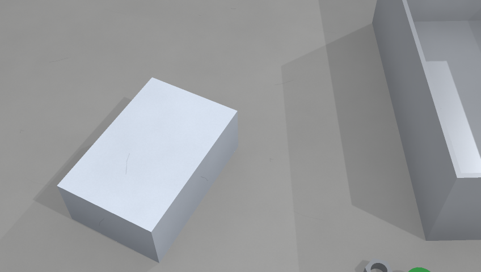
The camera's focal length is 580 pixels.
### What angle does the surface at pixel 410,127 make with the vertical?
0°.

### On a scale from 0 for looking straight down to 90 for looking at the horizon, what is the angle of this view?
39°.

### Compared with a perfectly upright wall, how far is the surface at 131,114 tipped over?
90°.

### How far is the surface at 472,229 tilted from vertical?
0°.

